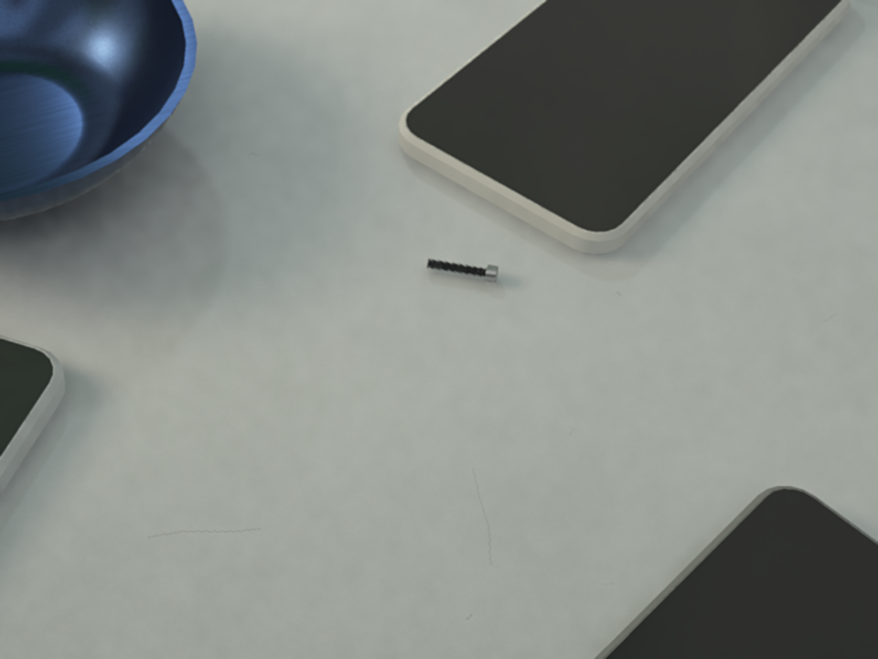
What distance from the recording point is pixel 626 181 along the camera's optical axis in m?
0.398

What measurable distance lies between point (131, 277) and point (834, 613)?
0.197 meters

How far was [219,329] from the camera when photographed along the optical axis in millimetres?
364

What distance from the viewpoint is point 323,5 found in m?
0.456

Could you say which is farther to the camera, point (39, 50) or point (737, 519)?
point (39, 50)

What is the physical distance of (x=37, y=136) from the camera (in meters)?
0.401

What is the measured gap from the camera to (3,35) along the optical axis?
0.424m

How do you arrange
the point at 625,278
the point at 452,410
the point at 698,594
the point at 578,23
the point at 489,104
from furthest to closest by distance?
the point at 578,23, the point at 489,104, the point at 625,278, the point at 452,410, the point at 698,594

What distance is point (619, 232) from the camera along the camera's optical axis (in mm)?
386

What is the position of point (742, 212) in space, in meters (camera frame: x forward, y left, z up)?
(0.405, -0.088, 0.034)

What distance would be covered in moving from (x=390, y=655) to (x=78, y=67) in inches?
8.33

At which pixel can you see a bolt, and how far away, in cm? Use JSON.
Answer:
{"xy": [466, 269], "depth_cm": 37.9}

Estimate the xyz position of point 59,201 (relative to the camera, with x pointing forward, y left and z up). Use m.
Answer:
(0.363, 0.098, 0.033)

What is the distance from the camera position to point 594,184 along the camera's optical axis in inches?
15.61

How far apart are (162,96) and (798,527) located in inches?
8.14

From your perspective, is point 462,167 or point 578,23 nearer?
point 462,167

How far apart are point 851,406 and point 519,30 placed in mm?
161

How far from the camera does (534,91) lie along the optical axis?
1.384 ft
